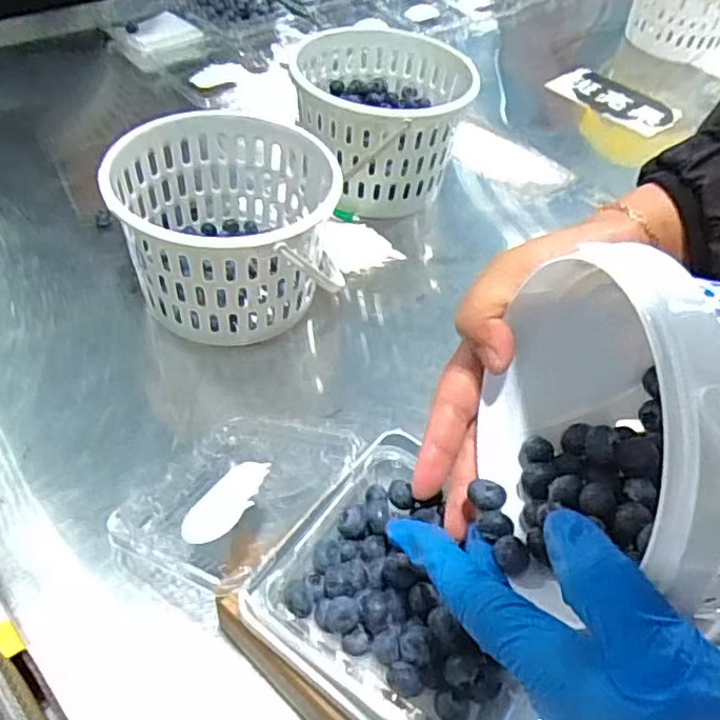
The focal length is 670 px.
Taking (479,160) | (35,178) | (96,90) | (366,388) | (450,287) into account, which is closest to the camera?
(366,388)

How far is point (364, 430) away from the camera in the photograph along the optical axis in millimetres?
498

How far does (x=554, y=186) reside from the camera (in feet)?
2.47

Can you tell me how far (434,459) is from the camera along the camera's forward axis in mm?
297

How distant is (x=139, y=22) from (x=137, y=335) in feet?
2.10

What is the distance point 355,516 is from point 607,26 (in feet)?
3.55

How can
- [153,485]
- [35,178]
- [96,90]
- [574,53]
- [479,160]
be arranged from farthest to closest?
[574,53] → [96,90] → [479,160] → [35,178] → [153,485]

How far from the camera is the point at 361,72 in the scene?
0.72 metres

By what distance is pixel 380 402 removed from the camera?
518 mm

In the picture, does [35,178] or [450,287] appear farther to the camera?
[35,178]

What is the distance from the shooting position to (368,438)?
49.4cm

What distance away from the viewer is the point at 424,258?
64.2cm

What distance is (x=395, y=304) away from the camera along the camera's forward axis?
59.4 cm

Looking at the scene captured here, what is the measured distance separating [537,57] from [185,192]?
688 mm

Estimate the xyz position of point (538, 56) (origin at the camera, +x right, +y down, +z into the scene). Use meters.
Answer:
(0.274, -0.467, 1.037)

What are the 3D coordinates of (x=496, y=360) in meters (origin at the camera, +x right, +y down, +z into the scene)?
(0.058, 0.000, 0.285)

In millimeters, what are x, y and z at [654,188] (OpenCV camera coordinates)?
(130, -76, 298)

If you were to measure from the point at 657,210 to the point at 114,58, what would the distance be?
86.4cm

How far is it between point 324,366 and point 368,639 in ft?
0.88

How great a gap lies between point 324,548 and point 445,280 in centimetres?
35.0

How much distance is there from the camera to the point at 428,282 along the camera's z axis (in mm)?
616

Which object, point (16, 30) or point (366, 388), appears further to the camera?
point (16, 30)
